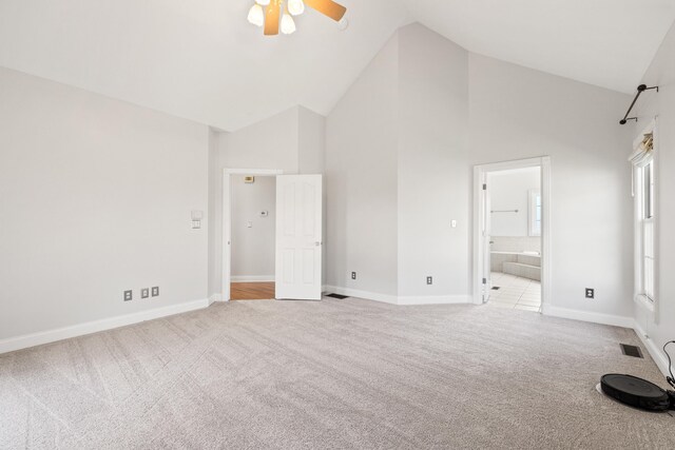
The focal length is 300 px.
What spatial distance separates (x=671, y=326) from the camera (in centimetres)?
230

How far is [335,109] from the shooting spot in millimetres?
5254

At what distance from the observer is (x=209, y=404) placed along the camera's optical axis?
1971 mm

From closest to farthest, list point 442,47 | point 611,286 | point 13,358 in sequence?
point 13,358 → point 611,286 → point 442,47

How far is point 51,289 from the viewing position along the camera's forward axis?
3037 mm

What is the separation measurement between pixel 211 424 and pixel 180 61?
11.4 ft

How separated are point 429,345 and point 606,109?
341 cm

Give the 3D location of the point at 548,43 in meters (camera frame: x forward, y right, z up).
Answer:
(3.21, 2.23, 1.91)

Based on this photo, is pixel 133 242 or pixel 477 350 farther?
pixel 133 242

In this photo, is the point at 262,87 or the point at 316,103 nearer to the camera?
the point at 262,87

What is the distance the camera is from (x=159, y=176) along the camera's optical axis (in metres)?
3.86

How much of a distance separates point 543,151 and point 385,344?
3.19 metres

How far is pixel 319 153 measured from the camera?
5262mm

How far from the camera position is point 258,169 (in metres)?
4.77

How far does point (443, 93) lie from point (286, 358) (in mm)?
4140

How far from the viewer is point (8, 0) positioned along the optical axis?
7.72ft

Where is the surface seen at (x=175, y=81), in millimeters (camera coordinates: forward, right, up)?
(3523, -1872, 1658)

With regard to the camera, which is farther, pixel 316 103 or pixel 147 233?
pixel 316 103

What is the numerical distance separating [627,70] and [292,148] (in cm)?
403

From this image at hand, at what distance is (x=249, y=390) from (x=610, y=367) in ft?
9.51

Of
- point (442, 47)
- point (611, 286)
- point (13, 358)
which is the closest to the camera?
point (13, 358)

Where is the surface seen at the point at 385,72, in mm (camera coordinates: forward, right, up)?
(4633, 729, 2325)

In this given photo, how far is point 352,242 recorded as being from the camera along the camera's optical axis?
4.98m
